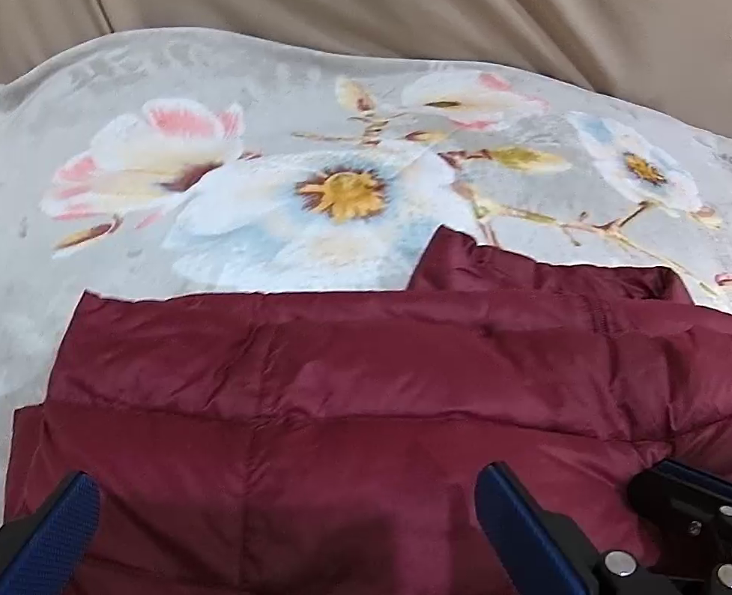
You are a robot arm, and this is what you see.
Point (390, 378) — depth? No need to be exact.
18 centimeters.
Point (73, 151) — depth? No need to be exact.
35 centimeters.
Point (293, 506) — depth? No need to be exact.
13 centimeters.
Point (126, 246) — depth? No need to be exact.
29 centimeters.
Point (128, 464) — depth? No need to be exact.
13 centimeters.
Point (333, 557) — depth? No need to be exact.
12 centimeters.
